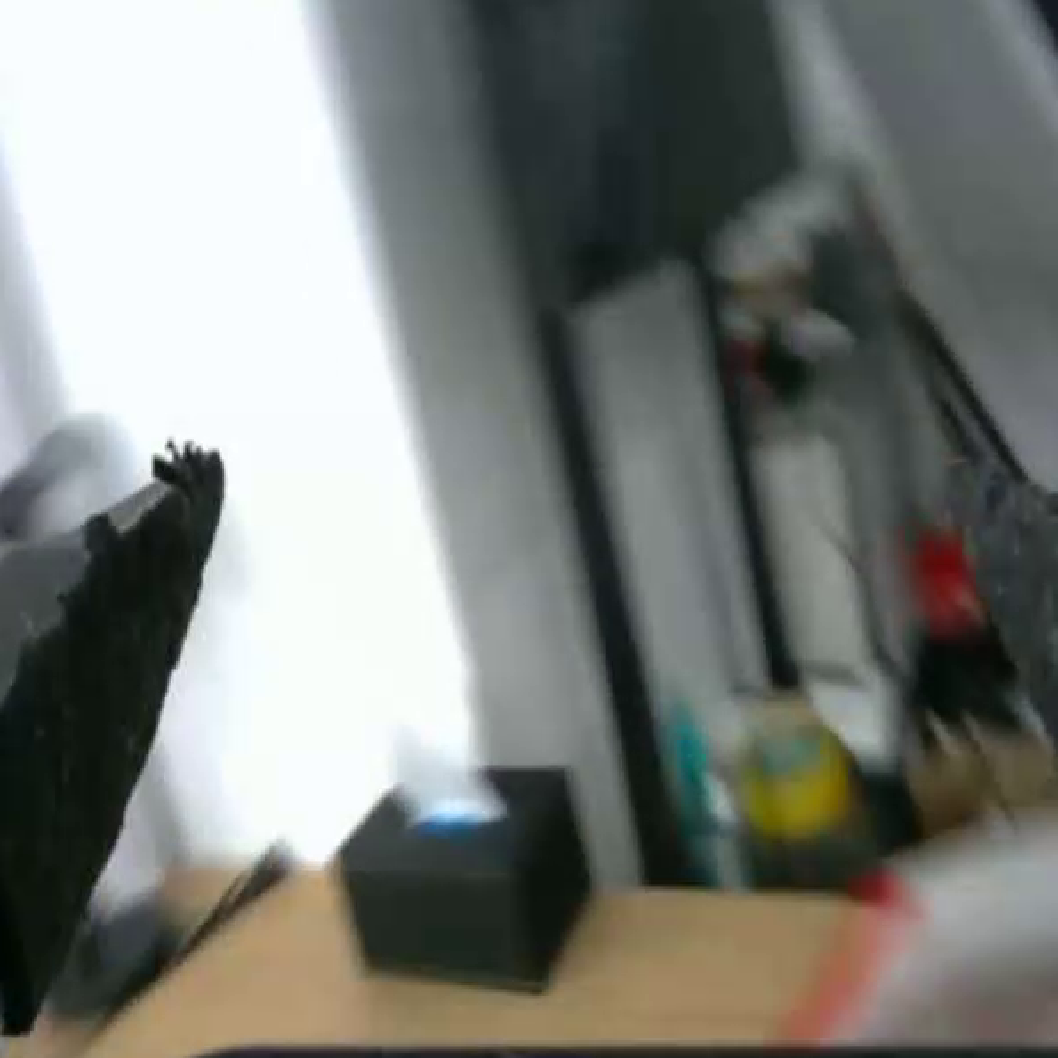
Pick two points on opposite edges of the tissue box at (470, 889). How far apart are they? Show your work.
Physical size ≈ 22.6 cm
Edge pixels: (353, 916), (585, 864)
Apparent size = √((585 - 353)² + (916 - 864)²) = 238 px
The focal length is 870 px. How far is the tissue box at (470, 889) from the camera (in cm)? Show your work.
Distance from the camera = focal length × physical size / apparent size = 870 × 22.6 / 238 = 82.6 cm
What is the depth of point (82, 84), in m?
0.95
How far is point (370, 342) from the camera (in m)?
0.83
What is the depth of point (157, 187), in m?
0.92
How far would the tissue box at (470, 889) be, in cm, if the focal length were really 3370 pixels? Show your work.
Distance from the camera = focal length × physical size / apparent size = 3370 × 22.6 / 238 = 320.0 cm
